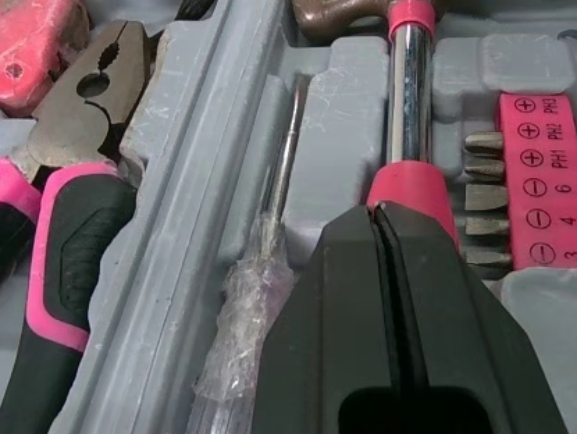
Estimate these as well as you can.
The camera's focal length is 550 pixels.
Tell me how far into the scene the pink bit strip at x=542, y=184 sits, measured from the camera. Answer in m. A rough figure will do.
0.11 metres
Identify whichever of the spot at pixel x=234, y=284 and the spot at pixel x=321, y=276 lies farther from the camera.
the spot at pixel x=234, y=284
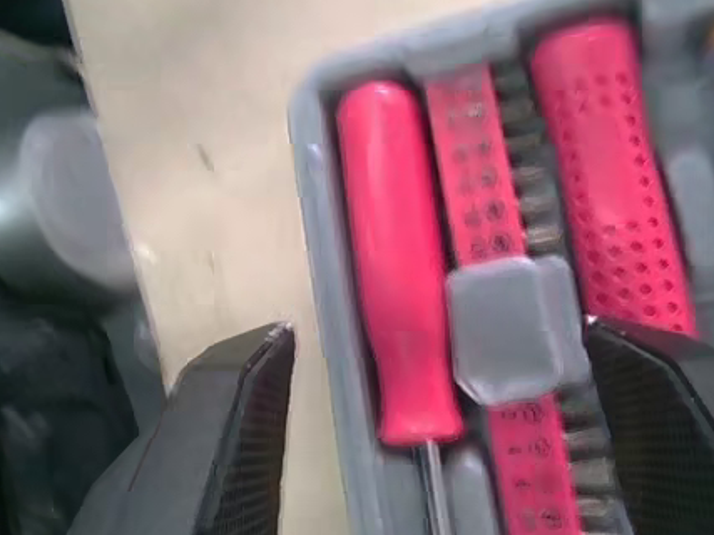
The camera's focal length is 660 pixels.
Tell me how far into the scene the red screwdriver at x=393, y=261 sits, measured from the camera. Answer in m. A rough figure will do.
0.16 metres
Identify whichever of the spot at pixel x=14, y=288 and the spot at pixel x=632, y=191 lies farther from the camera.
the spot at pixel x=14, y=288
